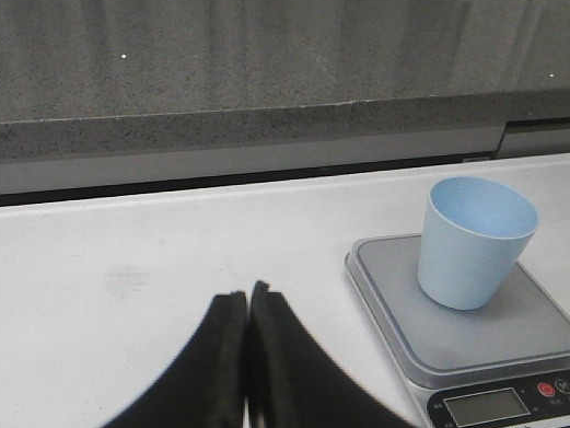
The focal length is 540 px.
**Compute the real length of the cup. No need to be exact.**
10 cm

